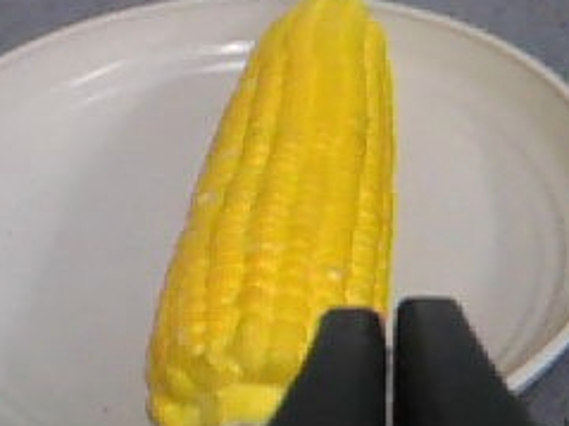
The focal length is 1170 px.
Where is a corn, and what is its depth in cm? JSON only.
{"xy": [286, 229], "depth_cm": 25.9}
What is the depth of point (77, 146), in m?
0.343
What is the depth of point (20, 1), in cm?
43.7
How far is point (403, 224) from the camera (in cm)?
31.6
